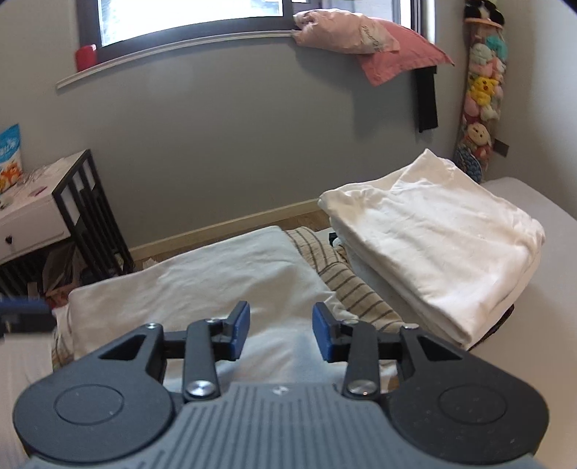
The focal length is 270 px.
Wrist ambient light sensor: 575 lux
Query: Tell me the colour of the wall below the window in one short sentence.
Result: The wall below the window is grey.
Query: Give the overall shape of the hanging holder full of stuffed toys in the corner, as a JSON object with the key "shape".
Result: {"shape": "tall vertical column"}
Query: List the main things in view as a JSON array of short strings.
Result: ["black gripper fingers", "crumpled white cloth", "striped fabric", "folded white bundle", "pink cushions", "red object on the window ledge", "stuffed toys", "window", "white cabinet", "black slatted frame"]
Query: How far off is the white garment located at (x=199, y=271) from whoever took this picture? Roughly is fine.
Result: 23 centimeters
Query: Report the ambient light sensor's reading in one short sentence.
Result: The ambient light sensor reads 575 lux.
